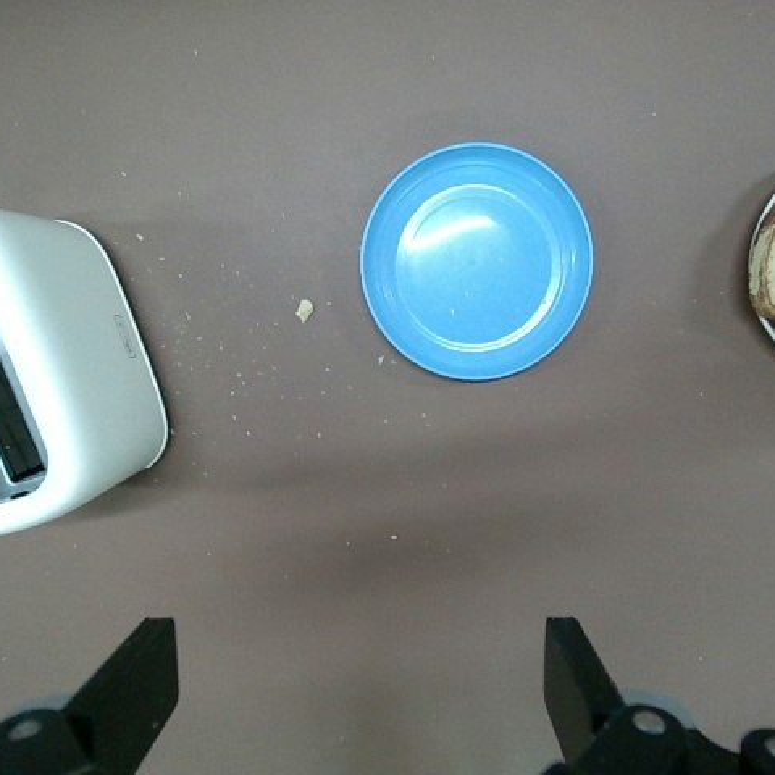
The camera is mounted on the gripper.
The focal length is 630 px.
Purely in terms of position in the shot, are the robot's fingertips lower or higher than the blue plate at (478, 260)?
lower

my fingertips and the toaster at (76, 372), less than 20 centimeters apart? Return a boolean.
false

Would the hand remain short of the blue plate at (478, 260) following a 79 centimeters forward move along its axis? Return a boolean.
false

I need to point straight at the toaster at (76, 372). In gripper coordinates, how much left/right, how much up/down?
21.6 centimeters left, 5.4 centimeters up

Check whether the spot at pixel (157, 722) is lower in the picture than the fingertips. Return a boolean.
true

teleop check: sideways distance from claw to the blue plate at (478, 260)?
7.6 centimeters right

